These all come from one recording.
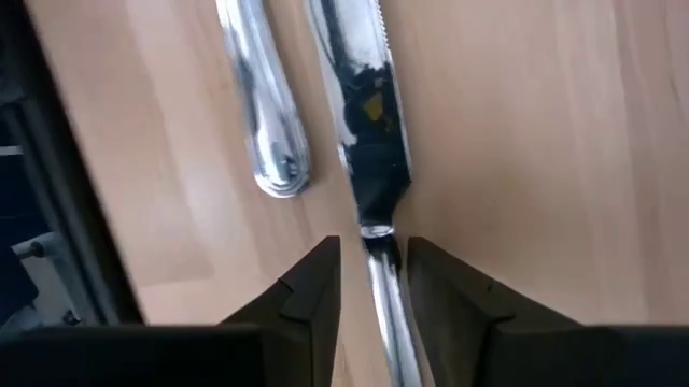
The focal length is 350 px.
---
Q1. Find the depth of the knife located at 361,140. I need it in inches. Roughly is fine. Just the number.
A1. 4

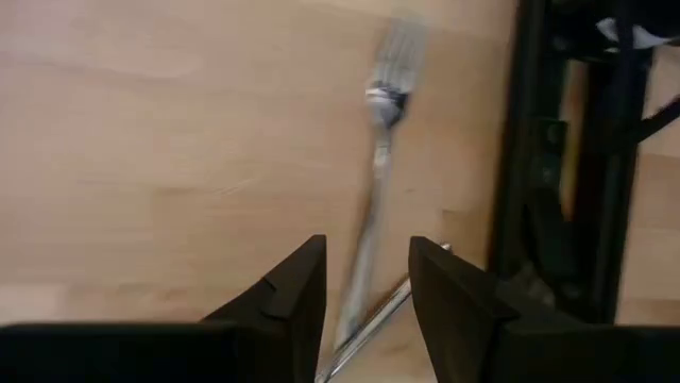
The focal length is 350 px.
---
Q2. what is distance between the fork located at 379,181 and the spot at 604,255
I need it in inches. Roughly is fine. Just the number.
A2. 6

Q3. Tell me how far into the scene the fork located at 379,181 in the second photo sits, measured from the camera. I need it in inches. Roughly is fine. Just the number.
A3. 7

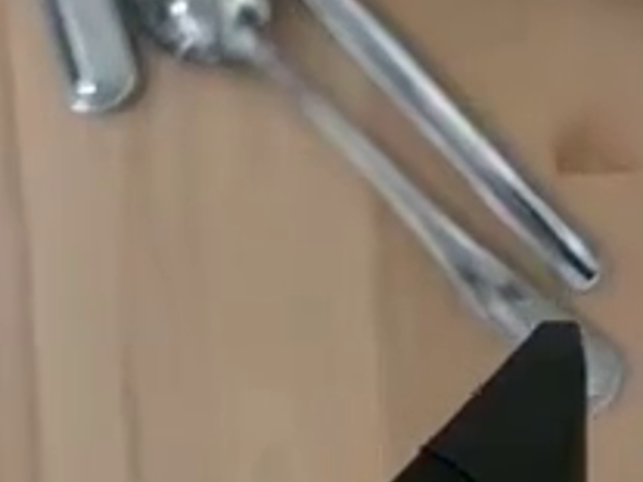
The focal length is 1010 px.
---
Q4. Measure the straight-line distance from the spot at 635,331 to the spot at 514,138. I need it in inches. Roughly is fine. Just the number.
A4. 2

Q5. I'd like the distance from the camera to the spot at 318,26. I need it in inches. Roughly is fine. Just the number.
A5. 10

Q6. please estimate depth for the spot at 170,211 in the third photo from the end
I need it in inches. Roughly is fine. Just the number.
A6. 5

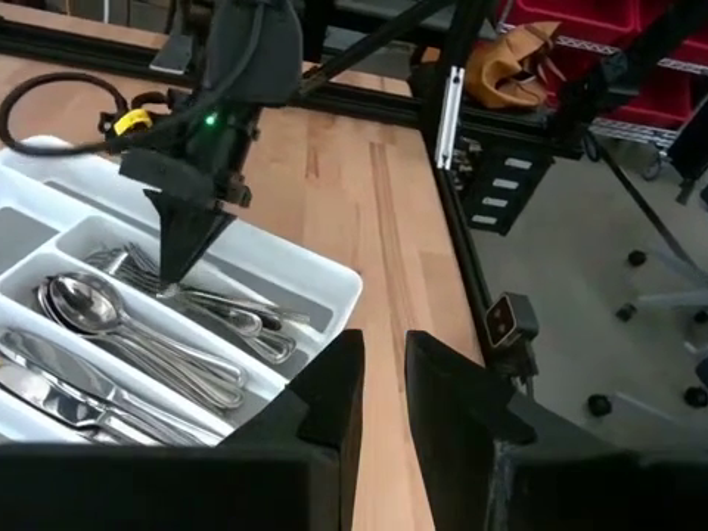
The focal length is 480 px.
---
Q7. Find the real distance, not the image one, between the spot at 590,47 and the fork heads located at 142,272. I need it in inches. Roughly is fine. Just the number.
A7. 100

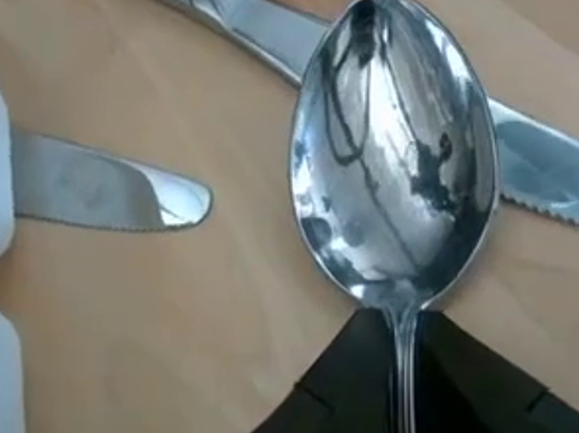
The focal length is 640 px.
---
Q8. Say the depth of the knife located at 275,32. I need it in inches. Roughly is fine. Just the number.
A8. 6

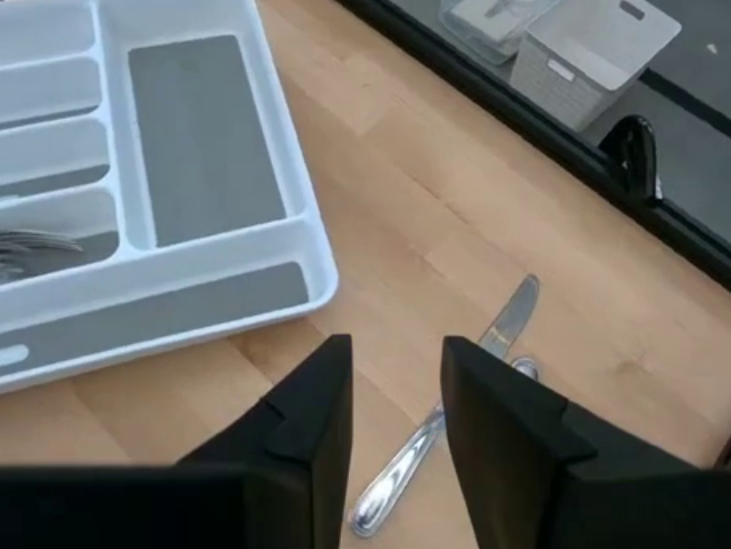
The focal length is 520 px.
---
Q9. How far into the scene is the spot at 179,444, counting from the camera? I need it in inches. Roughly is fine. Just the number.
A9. 13

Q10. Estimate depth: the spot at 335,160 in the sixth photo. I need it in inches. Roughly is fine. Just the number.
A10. 17

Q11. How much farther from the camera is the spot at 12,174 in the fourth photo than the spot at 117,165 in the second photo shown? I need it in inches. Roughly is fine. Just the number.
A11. 12

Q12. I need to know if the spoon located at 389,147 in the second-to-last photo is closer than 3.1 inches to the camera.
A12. no

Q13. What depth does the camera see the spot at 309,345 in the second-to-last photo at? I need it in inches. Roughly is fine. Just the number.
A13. 5

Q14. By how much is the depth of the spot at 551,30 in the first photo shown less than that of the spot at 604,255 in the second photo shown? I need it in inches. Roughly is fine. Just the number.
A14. 4

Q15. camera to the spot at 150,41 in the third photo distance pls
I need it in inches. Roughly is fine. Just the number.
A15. 11

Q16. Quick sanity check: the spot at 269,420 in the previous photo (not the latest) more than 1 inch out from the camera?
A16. yes

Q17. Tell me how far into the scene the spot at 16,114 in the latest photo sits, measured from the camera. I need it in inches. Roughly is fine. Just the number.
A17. 16

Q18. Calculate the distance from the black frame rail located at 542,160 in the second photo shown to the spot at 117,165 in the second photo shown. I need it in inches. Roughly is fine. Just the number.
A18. 9

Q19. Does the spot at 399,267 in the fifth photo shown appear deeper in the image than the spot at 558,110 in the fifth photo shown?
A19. no

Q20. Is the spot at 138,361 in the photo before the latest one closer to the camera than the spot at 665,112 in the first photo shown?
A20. no

